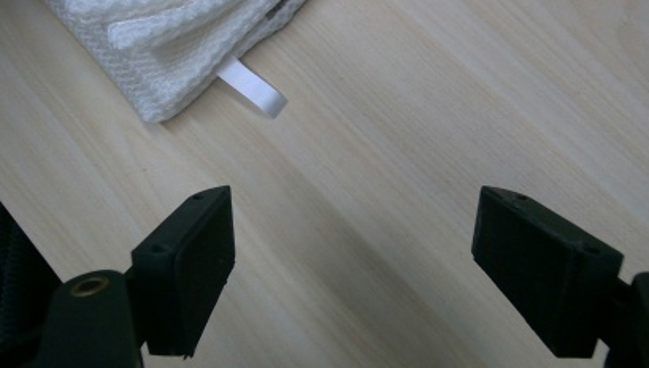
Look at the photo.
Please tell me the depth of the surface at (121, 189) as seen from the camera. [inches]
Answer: 6.1 inches or so.
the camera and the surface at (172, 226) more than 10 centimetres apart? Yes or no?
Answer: No
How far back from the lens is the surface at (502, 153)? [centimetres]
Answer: Roughly 14.1 centimetres.
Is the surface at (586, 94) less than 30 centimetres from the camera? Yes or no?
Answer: Yes
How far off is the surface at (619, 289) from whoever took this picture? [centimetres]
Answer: Around 6.4 centimetres.
